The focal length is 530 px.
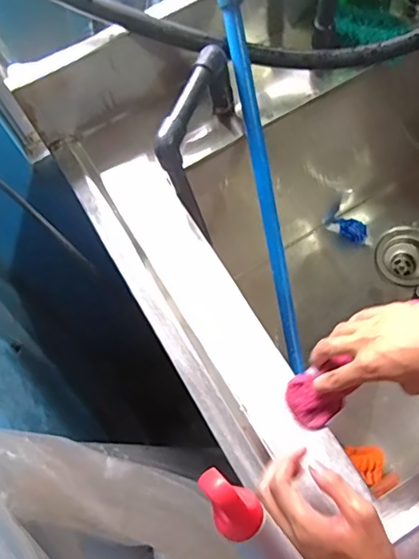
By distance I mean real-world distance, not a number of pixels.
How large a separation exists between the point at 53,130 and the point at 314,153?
0.610 meters

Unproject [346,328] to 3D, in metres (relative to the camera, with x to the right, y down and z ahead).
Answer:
(0.127, 0.045, 0.475)

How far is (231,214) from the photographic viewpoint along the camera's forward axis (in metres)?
0.741

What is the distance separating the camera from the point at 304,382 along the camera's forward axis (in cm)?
51.1

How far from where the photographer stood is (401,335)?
42.4 centimetres

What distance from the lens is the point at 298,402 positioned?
1.647 ft

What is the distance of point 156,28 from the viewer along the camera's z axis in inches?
23.38

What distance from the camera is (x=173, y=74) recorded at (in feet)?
2.228

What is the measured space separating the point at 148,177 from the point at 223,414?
30.4 cm

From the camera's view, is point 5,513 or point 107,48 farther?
point 107,48

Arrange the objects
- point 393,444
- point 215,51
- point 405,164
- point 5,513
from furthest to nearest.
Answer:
point 405,164
point 393,444
point 215,51
point 5,513

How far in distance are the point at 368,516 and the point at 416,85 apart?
2.378ft

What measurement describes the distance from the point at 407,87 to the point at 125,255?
590 millimetres

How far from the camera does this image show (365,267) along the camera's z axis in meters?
0.928

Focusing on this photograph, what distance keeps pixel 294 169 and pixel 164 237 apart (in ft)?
1.924

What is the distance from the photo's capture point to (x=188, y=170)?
2.164ft

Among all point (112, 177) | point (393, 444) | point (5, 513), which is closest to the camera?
point (5, 513)

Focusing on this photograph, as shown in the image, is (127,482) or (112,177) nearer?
(127,482)

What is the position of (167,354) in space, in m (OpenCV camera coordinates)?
(-0.041, 0.077, 0.544)

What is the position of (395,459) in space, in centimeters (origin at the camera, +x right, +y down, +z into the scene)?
(29.4, 28.5, 79.8)

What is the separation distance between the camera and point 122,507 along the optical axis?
49.4 centimetres

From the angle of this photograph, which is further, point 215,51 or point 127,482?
point 215,51

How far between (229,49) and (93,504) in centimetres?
49.2
